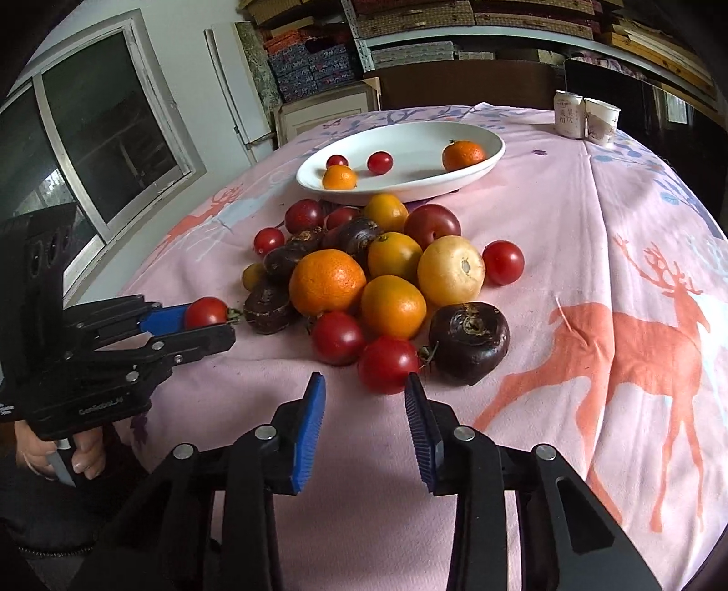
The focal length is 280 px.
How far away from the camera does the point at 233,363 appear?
0.17 meters

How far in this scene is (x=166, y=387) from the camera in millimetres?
160

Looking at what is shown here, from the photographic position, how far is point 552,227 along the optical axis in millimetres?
194

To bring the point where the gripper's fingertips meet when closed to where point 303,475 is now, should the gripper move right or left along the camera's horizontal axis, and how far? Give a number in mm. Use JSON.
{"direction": "left", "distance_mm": 20}

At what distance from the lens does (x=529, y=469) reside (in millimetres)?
62

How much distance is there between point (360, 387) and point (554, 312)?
12.4cm

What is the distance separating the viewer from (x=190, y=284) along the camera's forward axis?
0.27 metres

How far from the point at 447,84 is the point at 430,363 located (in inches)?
52.57

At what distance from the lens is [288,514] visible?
98mm

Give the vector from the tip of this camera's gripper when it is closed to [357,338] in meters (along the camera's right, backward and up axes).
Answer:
(-0.006, -0.018, 0.022)

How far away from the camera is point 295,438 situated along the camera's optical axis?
7.8cm

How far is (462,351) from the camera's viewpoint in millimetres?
126

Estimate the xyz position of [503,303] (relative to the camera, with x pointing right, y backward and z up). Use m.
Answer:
(0.085, -0.159, 0.004)

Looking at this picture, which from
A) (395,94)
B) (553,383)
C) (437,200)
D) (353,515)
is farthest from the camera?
(395,94)

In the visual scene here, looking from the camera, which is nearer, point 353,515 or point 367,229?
point 353,515

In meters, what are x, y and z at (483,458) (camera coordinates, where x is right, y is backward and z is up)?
(0.032, -0.064, -0.041)

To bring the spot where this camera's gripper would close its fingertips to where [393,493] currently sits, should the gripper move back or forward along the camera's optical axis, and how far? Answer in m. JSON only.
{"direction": "back", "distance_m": 0.030}

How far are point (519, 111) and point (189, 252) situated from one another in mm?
737

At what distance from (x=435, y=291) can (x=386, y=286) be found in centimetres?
2.8

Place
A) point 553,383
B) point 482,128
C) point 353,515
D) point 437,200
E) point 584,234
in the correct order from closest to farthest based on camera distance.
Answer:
point 353,515, point 553,383, point 584,234, point 437,200, point 482,128

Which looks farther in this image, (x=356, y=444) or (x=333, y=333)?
(x=333, y=333)

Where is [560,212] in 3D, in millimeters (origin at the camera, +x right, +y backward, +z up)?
(182, -205, 92)

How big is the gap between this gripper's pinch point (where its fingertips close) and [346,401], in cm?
2.0

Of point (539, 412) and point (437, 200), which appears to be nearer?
point (539, 412)

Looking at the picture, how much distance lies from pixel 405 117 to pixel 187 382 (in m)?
0.68

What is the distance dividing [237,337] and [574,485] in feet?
0.70

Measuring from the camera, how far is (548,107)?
75.9cm
